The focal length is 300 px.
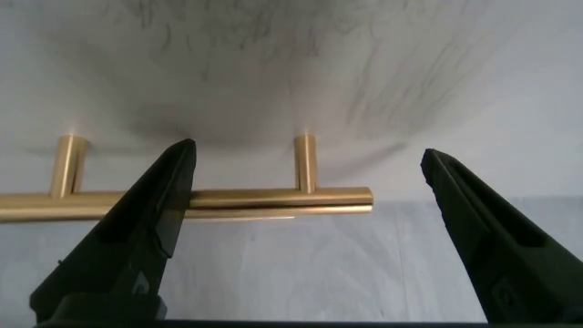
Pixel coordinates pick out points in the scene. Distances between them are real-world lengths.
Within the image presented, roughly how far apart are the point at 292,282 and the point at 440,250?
27.5cm

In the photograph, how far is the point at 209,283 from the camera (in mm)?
482

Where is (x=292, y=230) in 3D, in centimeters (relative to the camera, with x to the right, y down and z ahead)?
(0.3, 11.5, 51.9)

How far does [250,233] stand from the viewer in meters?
0.509

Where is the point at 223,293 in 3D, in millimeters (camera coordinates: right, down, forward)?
(-109, 210, 481)

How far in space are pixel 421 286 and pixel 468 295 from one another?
89mm

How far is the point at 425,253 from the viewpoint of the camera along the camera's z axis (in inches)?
21.11

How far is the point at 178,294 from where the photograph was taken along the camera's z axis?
0.473m

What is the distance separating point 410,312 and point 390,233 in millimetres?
136

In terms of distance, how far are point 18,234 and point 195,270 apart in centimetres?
28.4

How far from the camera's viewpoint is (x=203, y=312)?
1.545 ft

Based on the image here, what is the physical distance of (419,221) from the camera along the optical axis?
21.61 inches

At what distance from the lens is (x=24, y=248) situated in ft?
1.525

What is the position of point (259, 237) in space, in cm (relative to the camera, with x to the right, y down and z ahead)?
(-5.4, 12.5, 50.9)

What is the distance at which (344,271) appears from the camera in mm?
512

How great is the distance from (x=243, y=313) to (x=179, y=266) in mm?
128

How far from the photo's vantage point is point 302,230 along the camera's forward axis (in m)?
0.520

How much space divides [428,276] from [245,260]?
0.324 meters
